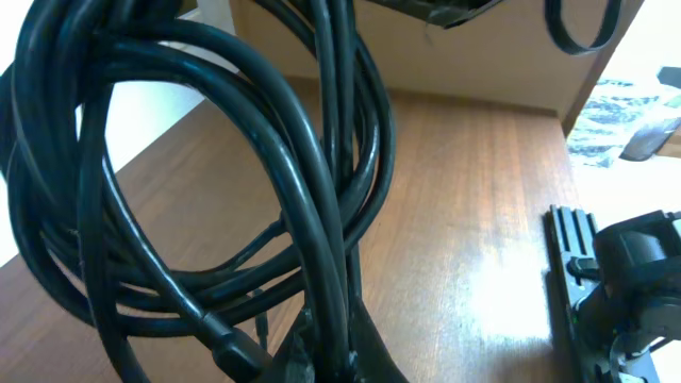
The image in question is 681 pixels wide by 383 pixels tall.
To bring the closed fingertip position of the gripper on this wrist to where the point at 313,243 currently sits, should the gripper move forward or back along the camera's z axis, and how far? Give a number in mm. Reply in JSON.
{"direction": "back", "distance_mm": 17}

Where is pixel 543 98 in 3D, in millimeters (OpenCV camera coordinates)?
(454, -211, 770)

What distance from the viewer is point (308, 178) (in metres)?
0.08

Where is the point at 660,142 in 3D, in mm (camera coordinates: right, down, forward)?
(1824, -288, 1955)

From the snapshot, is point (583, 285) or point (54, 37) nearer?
point (54, 37)

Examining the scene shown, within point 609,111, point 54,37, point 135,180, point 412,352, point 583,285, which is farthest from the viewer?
point 609,111

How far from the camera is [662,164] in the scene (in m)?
2.00

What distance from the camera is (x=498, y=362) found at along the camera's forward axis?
15.14 inches

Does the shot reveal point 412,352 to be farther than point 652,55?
No

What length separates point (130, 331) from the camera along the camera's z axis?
0.11 metres

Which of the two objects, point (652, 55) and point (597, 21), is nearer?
point (597, 21)

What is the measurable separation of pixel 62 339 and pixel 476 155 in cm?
68.9

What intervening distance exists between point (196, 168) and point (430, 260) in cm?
44.9

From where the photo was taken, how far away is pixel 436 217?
54.5 cm

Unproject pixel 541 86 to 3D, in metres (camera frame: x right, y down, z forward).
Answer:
(0.441, -0.233, 0.756)

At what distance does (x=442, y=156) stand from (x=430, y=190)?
10.2cm

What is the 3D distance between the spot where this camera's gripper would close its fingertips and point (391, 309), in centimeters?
36.2

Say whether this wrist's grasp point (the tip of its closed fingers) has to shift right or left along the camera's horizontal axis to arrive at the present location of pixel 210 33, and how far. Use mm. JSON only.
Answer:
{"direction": "left", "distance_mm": 32}

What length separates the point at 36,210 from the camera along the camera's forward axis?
0.353ft

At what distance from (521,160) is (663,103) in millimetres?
1852

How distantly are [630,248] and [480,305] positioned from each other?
0.18 meters

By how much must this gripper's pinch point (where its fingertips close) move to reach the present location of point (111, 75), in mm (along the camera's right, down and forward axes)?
(-63, -66, 0)

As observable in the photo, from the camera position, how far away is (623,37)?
0.66 m

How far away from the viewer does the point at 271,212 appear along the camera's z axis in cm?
55.7

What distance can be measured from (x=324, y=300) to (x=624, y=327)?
0.39 m

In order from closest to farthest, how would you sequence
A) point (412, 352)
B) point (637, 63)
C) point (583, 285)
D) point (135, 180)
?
point (412, 352) → point (583, 285) → point (135, 180) → point (637, 63)

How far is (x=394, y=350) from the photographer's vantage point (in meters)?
0.40
